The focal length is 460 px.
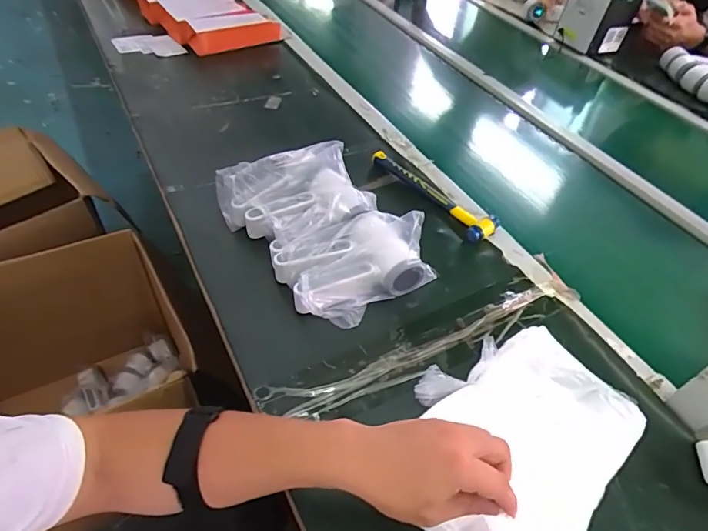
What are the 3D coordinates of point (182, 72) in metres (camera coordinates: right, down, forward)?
(-0.381, -0.427, 1.013)

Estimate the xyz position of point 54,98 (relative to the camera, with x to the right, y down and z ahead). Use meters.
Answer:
(-1.456, -0.809, 2.221)

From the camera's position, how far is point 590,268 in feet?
6.003

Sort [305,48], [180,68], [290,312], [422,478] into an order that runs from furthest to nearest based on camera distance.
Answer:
[305,48]
[180,68]
[290,312]
[422,478]

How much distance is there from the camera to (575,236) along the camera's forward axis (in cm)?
193.3

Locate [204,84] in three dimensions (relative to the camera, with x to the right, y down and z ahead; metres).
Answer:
(-0.317, -0.384, 0.968)

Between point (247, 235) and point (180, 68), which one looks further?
point (180, 68)

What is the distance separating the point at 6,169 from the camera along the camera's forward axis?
1277 mm

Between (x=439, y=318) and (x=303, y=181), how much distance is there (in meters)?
0.267

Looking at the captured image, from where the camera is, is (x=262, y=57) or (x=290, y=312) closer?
(x=290, y=312)

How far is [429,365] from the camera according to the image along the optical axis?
0.527 m

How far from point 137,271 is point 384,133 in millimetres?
675

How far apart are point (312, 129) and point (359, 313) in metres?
0.427

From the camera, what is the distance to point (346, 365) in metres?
0.525

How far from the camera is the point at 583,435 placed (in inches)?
17.40

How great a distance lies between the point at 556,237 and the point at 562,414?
1.827 meters

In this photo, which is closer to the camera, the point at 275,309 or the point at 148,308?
the point at 275,309

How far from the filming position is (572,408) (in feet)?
1.493

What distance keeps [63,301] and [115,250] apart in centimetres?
17.5

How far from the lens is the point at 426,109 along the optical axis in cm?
197.9

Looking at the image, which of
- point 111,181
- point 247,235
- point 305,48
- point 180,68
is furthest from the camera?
point 111,181

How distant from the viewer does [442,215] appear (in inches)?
27.97

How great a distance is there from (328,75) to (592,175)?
1.439 metres
